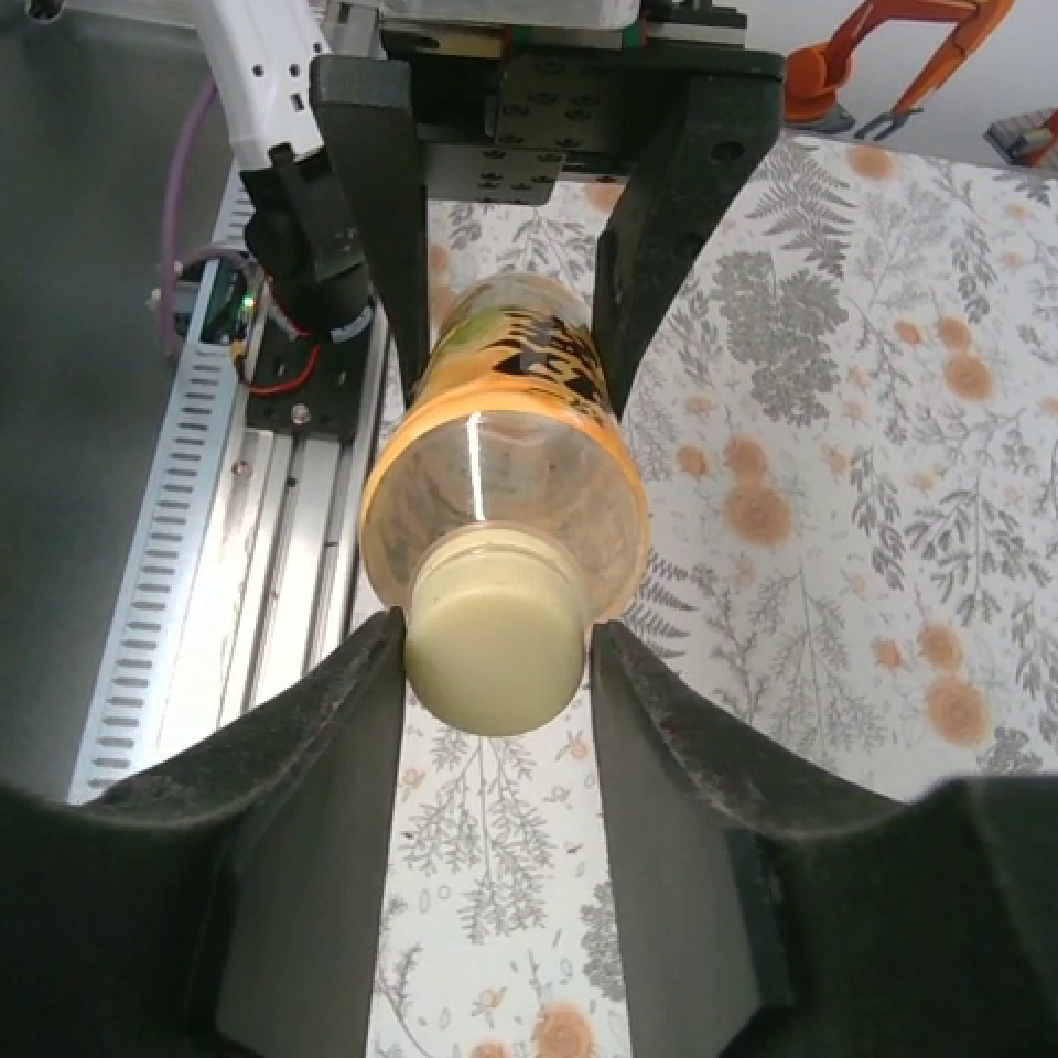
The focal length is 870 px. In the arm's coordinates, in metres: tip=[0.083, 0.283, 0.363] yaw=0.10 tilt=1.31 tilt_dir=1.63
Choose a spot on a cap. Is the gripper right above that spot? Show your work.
Cap: pixel (494, 633)
Where the gripper would land: (496, 637)
Gap right in the image ≈ -0.001 m
Gap up in the image ≈ -0.001 m
Image right, in the arm's axes = (cos(yaw), sin(yaw)) = (cos(0.10), sin(0.10)) = (0.995, 0.100)
Image up, in the arm's axes = (-sin(yaw), cos(yaw)) = (-0.100, 0.995)
Move = gap right × image right + gap up × image up = -0.001 × (0.995, 0.100) + (-0.001) × (-0.100, 0.995) = (-0.001, -0.001) m
Target = tip + move = (0.083, 0.283) + (-0.001, -0.001) = (0.082, 0.282) m
Length of the move = √((-0.001)² + (-0.001)²) = 0.001 m
Lined up (within 0.02 m)? 0.001 < 0.02, so yes
